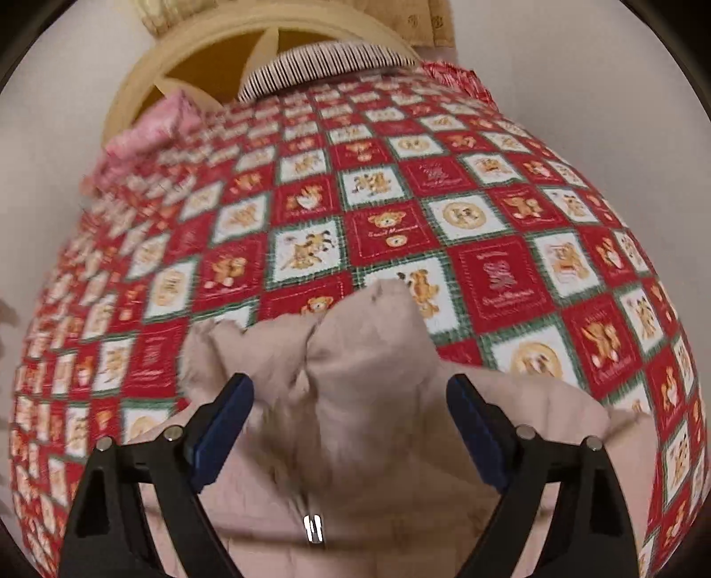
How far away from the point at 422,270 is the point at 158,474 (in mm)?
238

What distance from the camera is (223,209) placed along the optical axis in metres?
0.350

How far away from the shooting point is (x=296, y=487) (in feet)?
0.450

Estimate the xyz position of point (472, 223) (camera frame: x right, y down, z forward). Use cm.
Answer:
(13.6, -8.5, 26.2)

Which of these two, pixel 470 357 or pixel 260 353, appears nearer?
pixel 260 353

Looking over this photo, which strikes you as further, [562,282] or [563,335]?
[562,282]

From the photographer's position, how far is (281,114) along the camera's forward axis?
566 mm

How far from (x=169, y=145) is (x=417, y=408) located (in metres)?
1.081

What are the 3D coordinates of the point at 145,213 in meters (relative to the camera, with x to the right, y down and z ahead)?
(-0.415, -0.183, 0.424)

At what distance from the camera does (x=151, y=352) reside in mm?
239

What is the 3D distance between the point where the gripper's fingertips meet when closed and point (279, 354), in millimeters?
46

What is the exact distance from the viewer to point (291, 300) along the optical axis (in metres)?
0.244

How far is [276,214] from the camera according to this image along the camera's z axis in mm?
318

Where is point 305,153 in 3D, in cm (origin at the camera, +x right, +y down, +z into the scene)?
(-6.8, -25.0, 40.2)

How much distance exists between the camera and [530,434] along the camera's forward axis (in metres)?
0.065

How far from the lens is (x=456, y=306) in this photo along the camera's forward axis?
0.215 metres

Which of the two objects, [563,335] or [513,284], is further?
[513,284]

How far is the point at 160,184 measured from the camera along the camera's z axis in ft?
1.610

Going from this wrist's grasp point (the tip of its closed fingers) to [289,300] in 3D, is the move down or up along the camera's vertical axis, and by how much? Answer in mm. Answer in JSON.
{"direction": "up", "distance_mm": 38}

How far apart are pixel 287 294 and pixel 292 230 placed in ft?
0.290

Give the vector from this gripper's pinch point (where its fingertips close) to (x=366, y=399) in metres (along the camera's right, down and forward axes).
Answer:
(0.010, 0.016, 0.012)

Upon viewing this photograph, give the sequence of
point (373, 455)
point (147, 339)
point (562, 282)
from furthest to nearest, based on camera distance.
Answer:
point (147, 339) > point (562, 282) > point (373, 455)

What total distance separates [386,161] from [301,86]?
0.715m

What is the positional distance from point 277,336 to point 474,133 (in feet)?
1.588

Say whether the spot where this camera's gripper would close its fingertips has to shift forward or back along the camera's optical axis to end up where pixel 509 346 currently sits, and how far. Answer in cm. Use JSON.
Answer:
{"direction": "forward", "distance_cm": 5.9}

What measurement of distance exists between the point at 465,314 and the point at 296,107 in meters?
0.688

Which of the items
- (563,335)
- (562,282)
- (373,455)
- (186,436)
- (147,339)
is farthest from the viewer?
(147,339)
